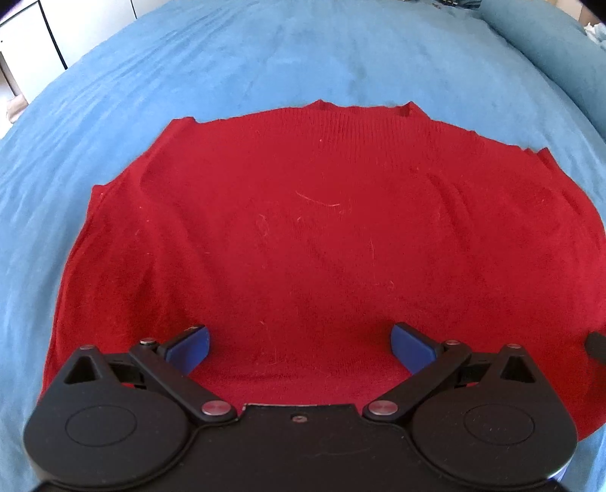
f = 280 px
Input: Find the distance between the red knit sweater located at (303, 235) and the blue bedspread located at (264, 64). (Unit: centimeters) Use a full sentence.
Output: The actual distance between the red knit sweater located at (303, 235) and the blue bedspread located at (264, 64) is close to 26.7 cm.
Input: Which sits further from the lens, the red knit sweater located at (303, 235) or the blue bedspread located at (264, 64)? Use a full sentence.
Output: Measured from the camera, the farther of the blue bedspread located at (264, 64) and the red knit sweater located at (303, 235) is the blue bedspread.
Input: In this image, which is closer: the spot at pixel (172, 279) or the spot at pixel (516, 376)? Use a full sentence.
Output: The nearer to the camera, of the spot at pixel (172, 279) and the spot at pixel (516, 376), is the spot at pixel (516, 376).
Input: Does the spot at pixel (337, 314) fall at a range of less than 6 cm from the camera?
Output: no
